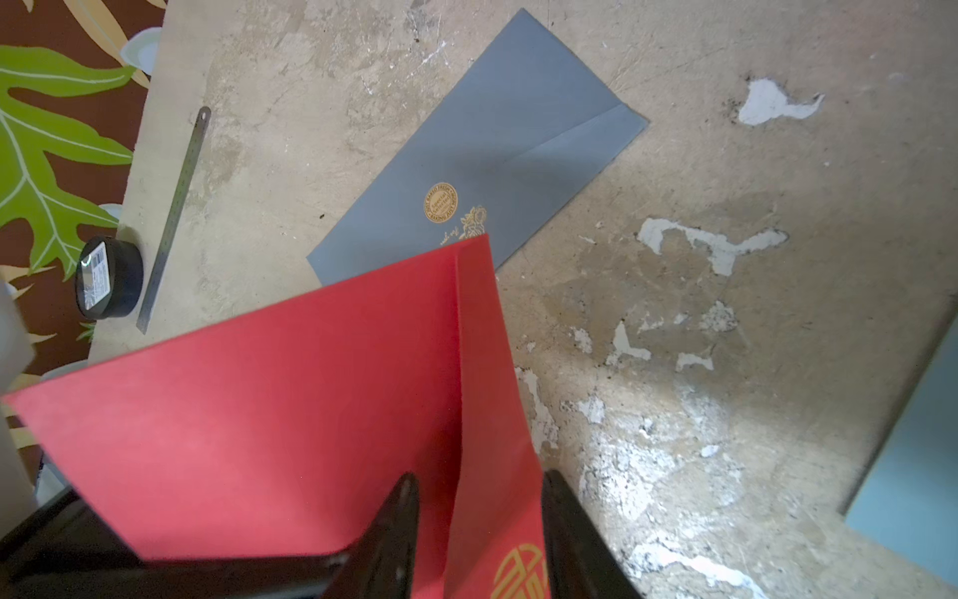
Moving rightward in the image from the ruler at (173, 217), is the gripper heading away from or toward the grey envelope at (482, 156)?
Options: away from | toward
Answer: toward
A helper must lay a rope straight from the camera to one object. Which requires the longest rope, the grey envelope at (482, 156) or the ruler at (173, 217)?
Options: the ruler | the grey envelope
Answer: the ruler
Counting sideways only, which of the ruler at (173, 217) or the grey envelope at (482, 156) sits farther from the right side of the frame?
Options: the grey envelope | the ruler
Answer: the ruler
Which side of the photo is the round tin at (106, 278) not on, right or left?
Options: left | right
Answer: right
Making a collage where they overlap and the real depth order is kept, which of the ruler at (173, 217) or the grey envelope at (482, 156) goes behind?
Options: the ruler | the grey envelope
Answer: the ruler
